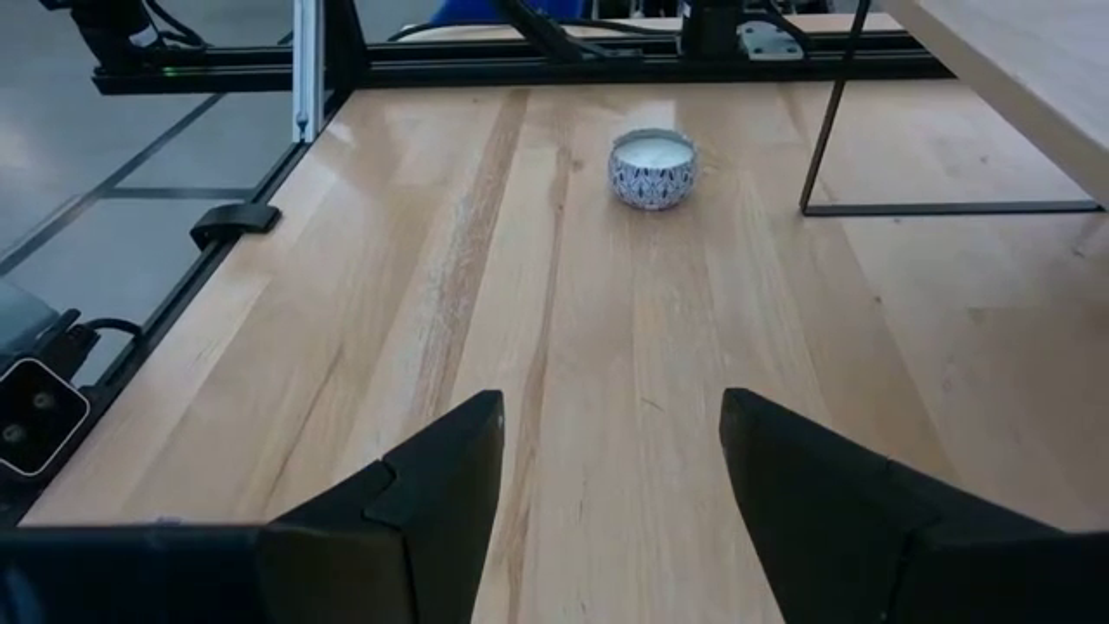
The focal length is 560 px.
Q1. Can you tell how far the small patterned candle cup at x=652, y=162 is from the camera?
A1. Somewhere near 37.7 centimetres.

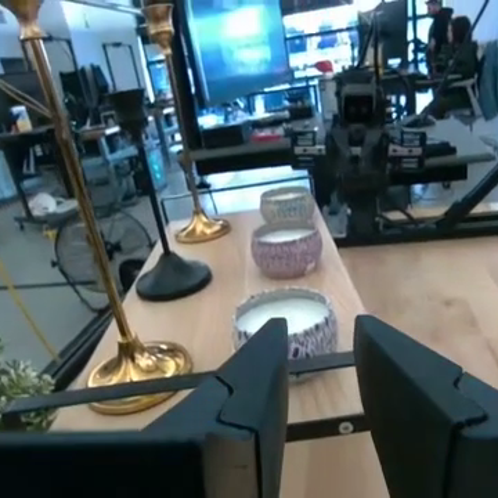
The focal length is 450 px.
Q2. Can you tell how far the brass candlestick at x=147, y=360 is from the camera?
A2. Somewhere near 27.3 centimetres.

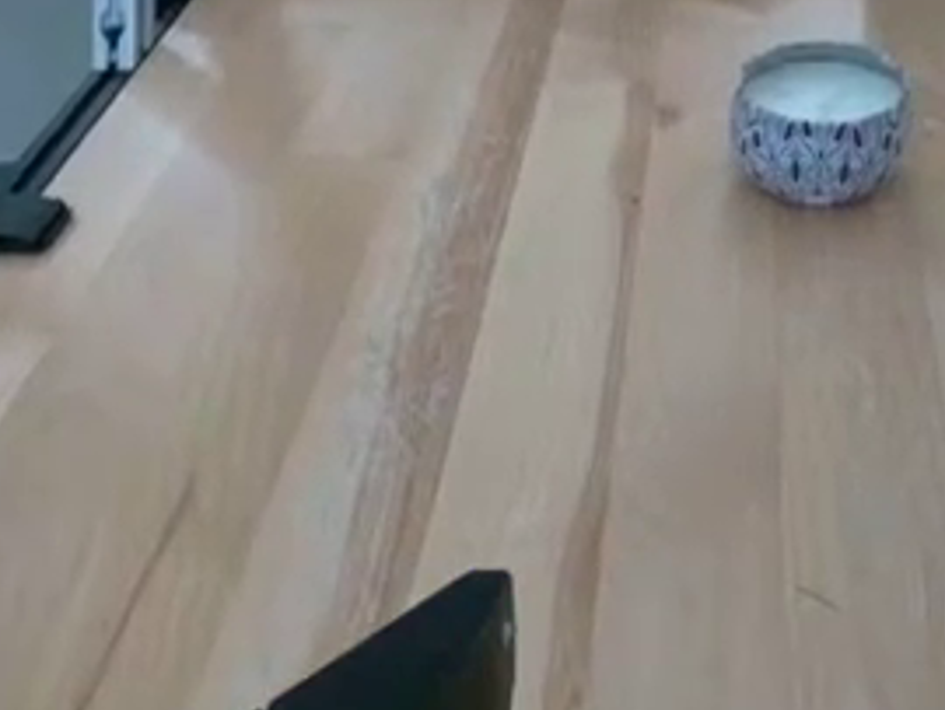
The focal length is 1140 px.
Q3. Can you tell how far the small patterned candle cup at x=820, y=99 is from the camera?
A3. Somewhere near 38.4 centimetres.

